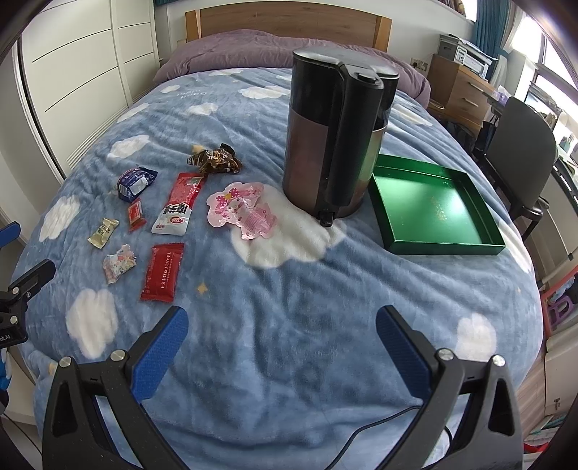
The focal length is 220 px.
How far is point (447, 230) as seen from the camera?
0.333 meters

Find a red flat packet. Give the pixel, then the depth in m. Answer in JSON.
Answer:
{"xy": [162, 271], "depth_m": 0.273}

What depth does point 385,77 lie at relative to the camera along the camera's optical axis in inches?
6.41

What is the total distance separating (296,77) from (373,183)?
225mm

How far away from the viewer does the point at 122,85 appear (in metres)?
0.867

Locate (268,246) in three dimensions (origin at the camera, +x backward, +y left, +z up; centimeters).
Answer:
(-30.6, 1.9, -0.5)

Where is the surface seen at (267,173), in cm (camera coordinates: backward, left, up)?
(-38.8, 2.7, 12.4)

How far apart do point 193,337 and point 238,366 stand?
66 millimetres

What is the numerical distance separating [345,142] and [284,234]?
0.546 feet

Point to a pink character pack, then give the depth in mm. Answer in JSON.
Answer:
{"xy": [242, 212], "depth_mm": 333}

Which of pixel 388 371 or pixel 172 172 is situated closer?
pixel 388 371

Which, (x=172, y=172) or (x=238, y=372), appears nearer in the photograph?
(x=238, y=372)

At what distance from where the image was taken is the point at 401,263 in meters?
0.284

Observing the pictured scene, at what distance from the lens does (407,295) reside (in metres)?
0.260

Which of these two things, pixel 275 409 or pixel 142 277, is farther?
pixel 142 277

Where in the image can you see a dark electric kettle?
[331,144]

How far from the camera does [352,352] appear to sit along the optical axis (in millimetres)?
225

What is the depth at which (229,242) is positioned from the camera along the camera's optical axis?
30.7cm

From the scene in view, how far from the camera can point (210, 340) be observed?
0.765ft

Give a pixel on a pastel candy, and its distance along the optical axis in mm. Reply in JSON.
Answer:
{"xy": [118, 263], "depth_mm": 273}

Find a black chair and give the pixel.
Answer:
[520,152]

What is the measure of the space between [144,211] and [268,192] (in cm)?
22.2

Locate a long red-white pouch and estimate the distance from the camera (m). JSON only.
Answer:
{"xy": [179, 208], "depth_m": 0.329}
